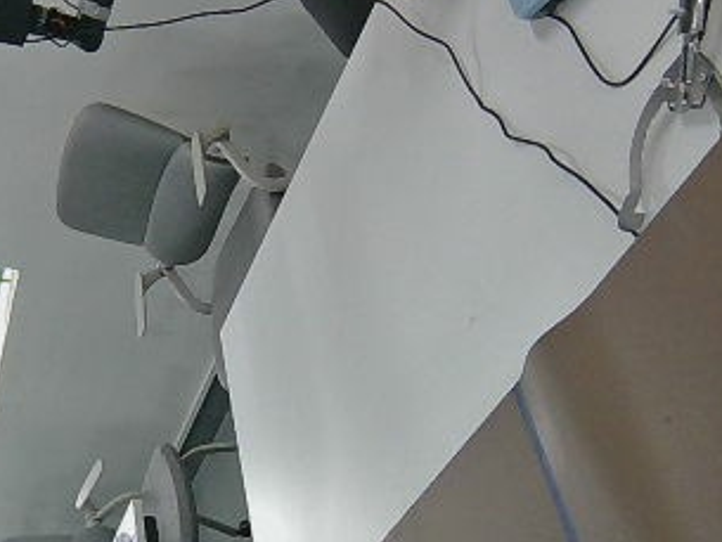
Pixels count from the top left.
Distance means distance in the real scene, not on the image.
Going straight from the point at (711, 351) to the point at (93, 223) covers 2.30 m.
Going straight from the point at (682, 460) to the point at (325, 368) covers 0.78 m.
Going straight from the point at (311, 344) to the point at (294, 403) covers 0.09 m.
